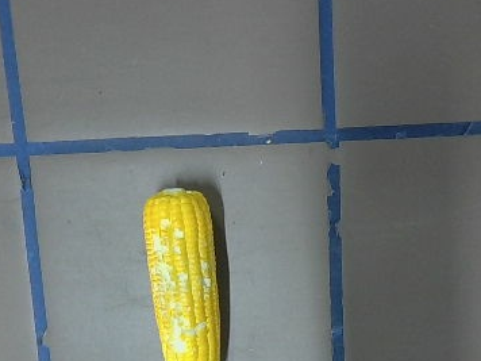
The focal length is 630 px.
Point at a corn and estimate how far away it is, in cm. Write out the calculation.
Position in the image: (179, 231)
Opposite edges: (155, 309), (218, 302)
Span in the image = √((218 − 155)² + (309 − 302)²) = 63 px
Actual span ≈ 4.7 cm
Distance = focal length × actual span ÷ span in the image = 630 × 4.7 ÷ 63 = 47.0 cm
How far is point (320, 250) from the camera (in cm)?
49.4
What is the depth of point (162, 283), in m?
0.453
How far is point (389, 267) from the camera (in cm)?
49.4
